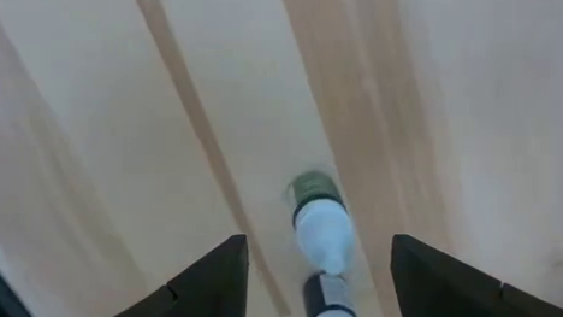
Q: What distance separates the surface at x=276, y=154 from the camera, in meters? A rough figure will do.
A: 0.15 m
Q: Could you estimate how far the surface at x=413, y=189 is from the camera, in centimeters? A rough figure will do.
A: 15 cm
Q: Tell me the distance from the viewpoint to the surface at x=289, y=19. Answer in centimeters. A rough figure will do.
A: 13 cm
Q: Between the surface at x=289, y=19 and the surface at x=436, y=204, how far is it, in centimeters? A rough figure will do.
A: 9 cm
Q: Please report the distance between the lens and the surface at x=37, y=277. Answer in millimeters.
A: 160 mm
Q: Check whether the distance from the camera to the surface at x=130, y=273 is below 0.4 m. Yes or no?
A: yes
